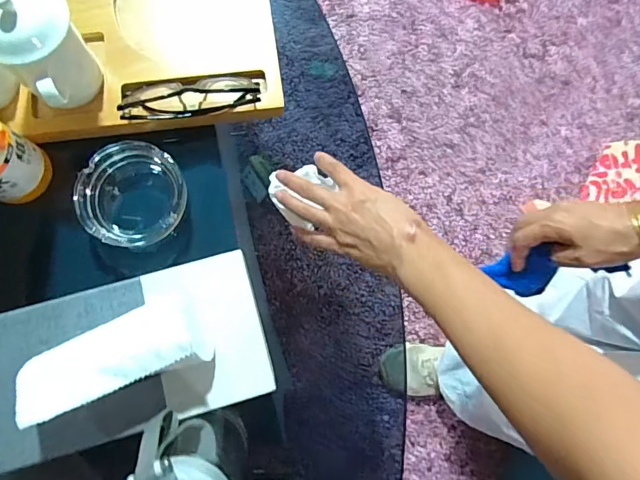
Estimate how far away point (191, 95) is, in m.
0.439
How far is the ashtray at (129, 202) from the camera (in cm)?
46.3
